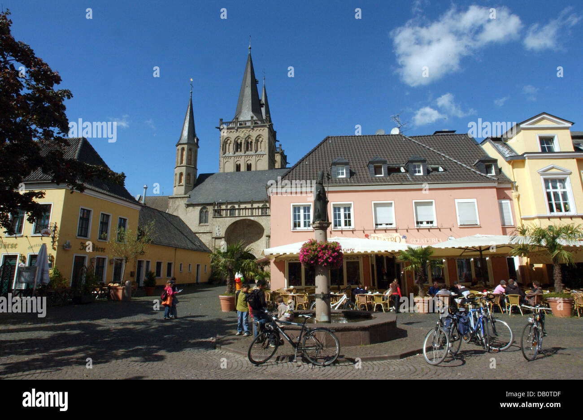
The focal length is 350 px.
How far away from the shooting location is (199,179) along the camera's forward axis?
51.2m

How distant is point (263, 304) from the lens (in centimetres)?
756

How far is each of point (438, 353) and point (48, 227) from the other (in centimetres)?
2043

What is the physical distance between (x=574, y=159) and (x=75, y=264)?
93.3 ft

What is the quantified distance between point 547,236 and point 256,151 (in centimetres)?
5229

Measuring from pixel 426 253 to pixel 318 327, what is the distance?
802 cm

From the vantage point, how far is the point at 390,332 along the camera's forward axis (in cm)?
848

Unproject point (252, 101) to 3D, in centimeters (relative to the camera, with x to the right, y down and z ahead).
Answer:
(-716, -2012, 6397)

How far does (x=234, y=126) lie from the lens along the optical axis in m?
63.0

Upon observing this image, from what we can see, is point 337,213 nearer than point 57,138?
No

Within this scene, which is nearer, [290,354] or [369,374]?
[369,374]

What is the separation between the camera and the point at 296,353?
689cm

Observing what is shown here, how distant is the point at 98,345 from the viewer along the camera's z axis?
27.0 ft

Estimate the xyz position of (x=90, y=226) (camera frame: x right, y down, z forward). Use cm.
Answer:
(-1223, 98, 2111)

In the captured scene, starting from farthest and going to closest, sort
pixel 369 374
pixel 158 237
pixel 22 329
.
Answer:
1. pixel 158 237
2. pixel 22 329
3. pixel 369 374

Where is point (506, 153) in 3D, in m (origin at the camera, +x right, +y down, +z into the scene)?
(12.56, -3.27, 20.23)

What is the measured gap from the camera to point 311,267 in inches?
353

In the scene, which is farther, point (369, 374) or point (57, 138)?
point (57, 138)

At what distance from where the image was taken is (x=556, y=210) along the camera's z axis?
1838 centimetres

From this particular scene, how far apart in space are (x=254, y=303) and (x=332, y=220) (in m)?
12.2

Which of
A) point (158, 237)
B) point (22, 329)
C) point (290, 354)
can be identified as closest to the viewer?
point (290, 354)

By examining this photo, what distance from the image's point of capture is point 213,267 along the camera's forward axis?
38.0 m

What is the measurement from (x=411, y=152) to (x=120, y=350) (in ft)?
64.8
